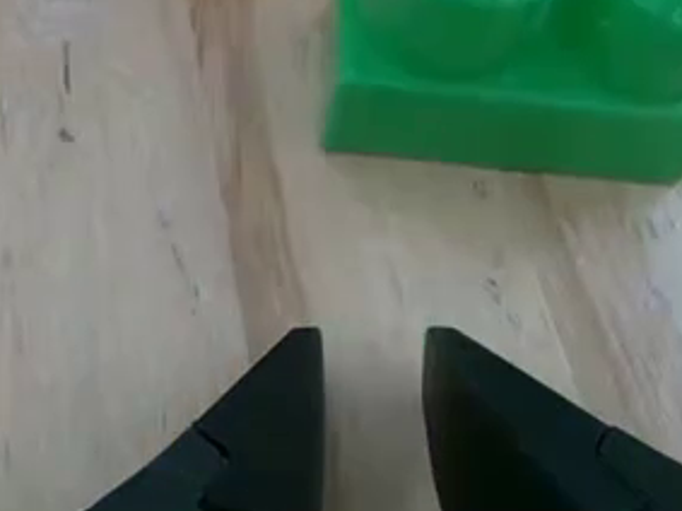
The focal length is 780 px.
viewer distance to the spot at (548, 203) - 13.3 cm.
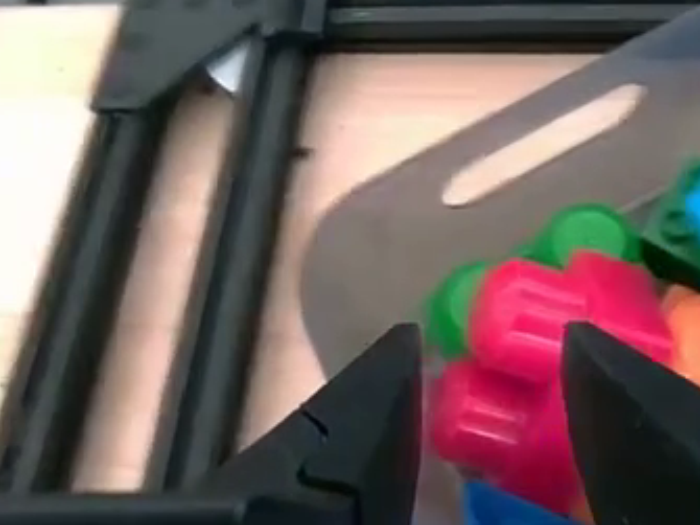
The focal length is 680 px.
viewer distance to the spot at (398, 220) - 16.1 cm.
